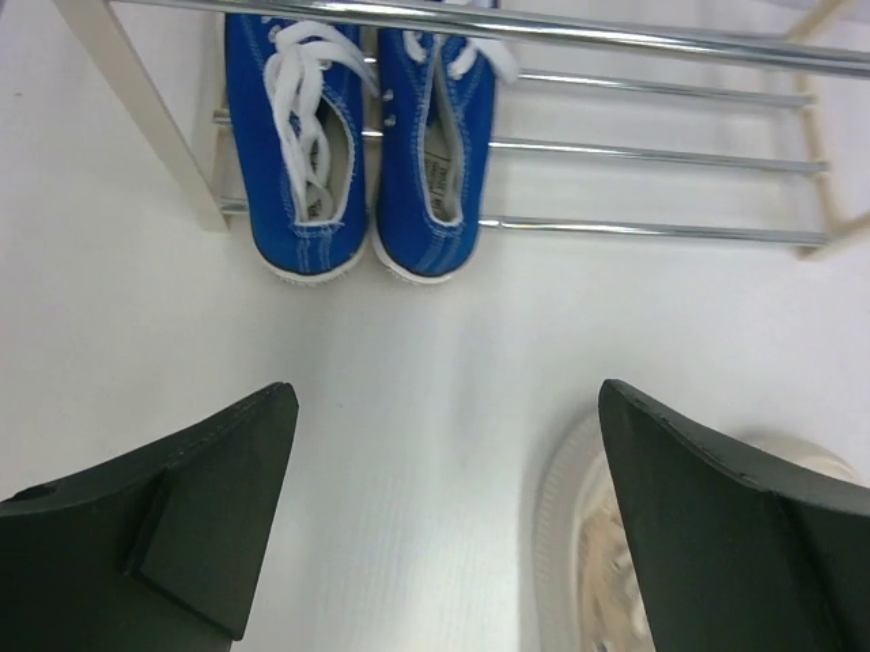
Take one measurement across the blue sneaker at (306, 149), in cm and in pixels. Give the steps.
Physical span ~ 6.1 cm
Edge pixels: (238, 149), (363, 149)
Span in pixels = 363 - 238 = 125 px
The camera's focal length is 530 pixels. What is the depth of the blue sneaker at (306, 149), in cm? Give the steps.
Distance = focal length * physical span / span in pixels = 530 * 6.1 / 125 = 25.9 cm
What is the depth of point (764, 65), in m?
0.213
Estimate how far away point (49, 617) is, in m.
0.063
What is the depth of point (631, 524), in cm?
12.4
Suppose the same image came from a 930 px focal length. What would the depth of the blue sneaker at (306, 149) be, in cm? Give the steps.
Distance = focal length * physical span / span in pixels = 930 * 6.1 / 125 = 45.4 cm
